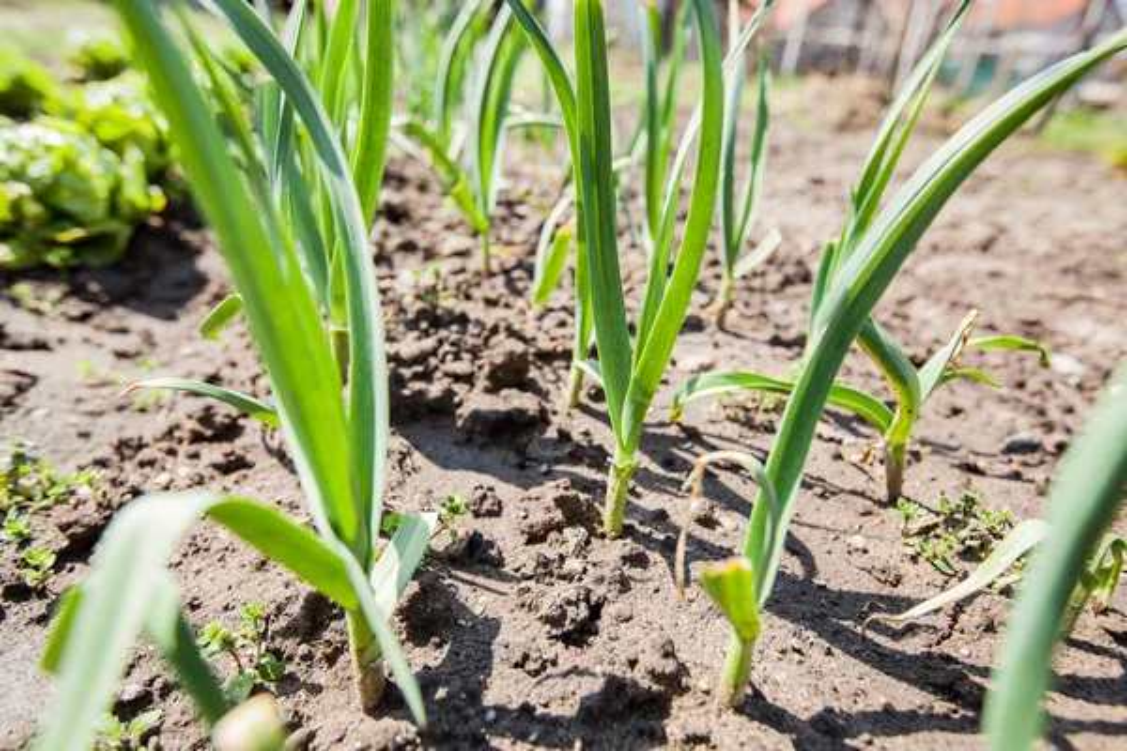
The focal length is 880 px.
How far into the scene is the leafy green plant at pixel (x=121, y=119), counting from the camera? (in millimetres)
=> 907 millimeters
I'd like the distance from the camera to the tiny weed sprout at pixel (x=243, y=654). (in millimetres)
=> 398 millimeters
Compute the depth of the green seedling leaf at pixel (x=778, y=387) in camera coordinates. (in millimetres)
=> 417 millimeters
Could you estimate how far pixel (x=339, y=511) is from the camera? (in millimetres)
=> 310 millimeters
